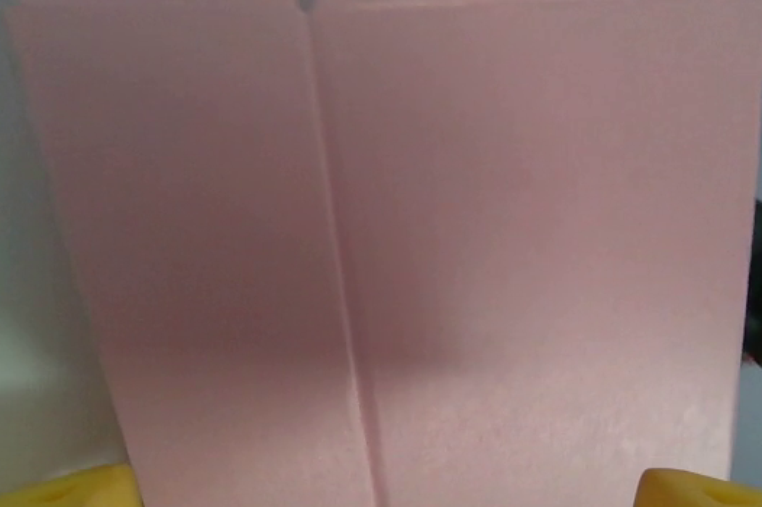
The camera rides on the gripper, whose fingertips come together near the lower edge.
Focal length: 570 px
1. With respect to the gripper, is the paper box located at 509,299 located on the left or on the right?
right
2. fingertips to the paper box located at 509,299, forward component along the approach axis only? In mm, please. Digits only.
35
